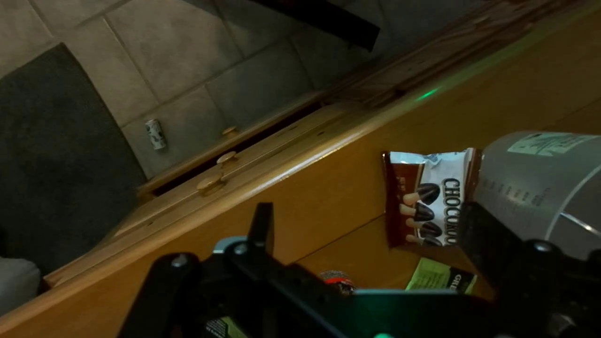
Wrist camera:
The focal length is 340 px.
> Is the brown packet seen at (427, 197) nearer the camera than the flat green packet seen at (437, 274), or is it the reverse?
brown packet
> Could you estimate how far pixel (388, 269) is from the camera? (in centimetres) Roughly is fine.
36
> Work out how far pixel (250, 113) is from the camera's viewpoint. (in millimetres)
1180
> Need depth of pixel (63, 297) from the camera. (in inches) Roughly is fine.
13
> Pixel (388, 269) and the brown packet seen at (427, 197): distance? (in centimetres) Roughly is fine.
9
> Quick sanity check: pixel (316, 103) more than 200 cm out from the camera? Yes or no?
No.
